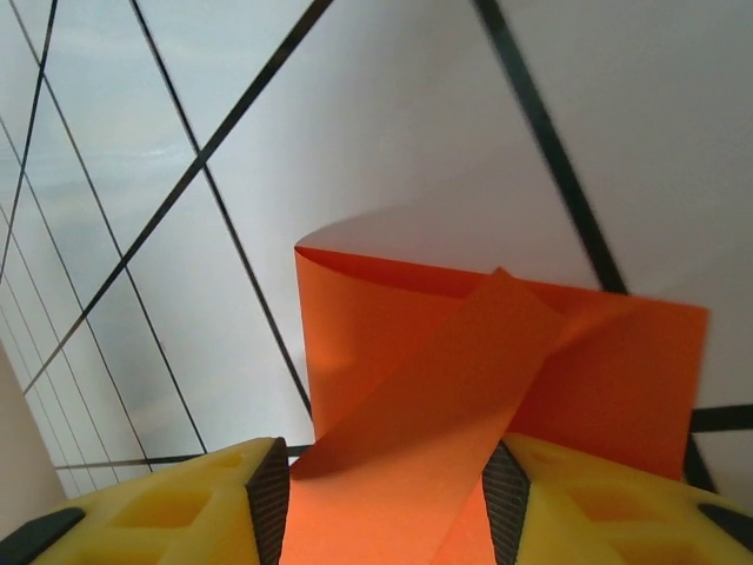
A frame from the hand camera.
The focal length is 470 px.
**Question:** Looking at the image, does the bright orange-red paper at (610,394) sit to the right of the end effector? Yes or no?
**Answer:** yes

